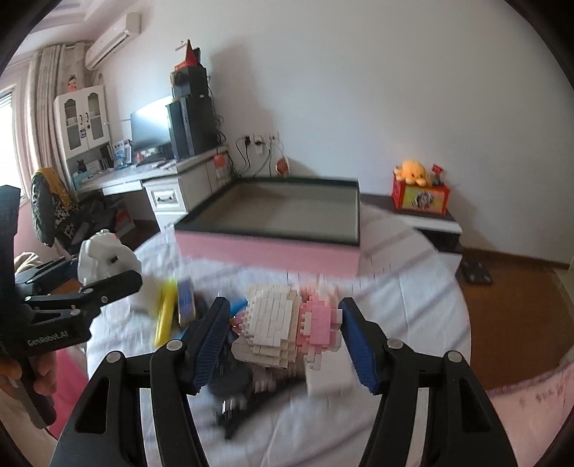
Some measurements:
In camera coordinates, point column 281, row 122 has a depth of 122.1 centimeters.
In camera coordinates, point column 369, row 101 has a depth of 100.5 centimeters.
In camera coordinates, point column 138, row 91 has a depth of 127.0 centimeters.
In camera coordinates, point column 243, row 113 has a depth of 123.9 centimeters.
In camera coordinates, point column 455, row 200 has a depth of 113.5 centimeters.
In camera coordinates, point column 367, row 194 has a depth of 129.2 centimeters.
